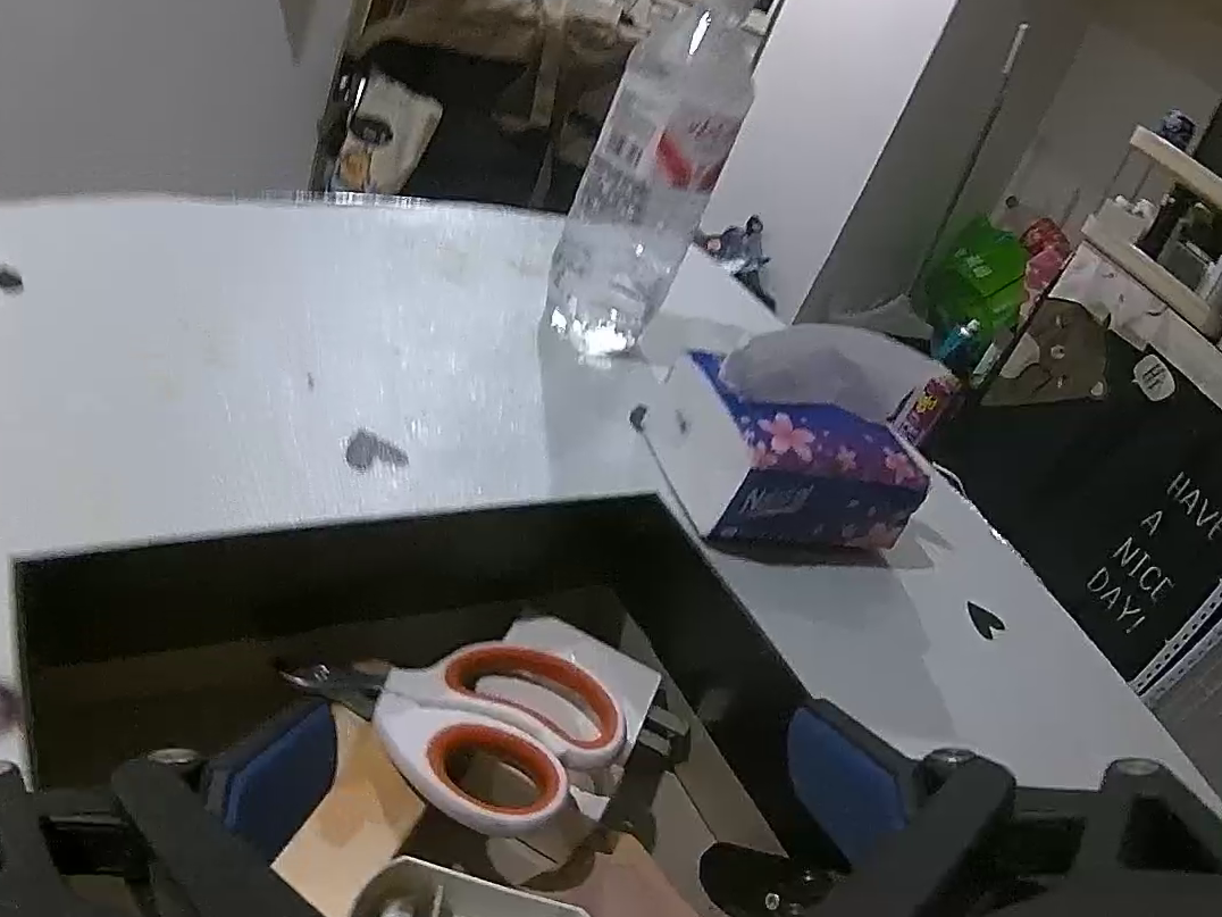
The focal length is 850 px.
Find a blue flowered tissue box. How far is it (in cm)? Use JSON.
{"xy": [758, 472], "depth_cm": 34.9}
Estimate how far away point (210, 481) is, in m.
0.30
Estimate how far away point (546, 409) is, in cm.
41.9
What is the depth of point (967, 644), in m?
0.39
